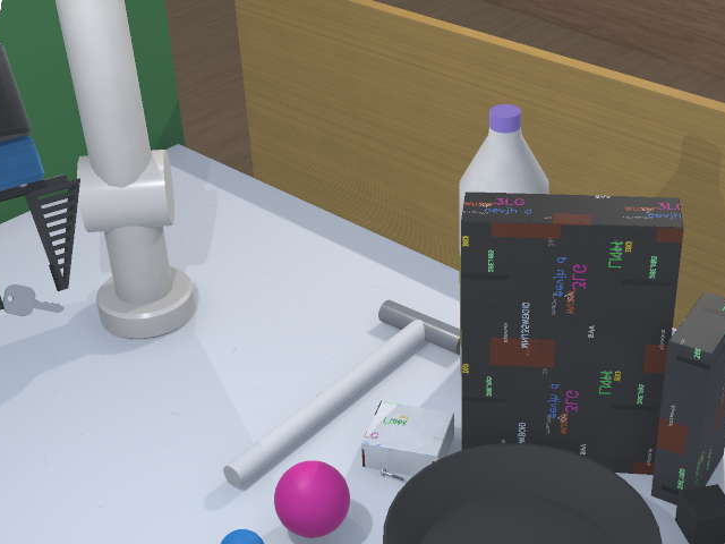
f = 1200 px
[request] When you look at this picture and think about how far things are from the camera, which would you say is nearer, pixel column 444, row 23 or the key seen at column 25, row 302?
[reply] The key seen at column 25, row 302
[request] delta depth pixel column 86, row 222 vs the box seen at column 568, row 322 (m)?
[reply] About 0.240 m
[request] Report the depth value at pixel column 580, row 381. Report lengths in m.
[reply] About 1.110 m
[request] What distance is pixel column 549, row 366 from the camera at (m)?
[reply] About 1.106 m
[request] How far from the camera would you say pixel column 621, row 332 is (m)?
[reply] About 1.074 m
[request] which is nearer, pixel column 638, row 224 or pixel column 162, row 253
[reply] Pixel column 638, row 224
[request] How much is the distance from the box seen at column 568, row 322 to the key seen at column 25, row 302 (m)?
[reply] About 0.487 m
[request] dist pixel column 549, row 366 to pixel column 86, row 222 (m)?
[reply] About 0.539 m
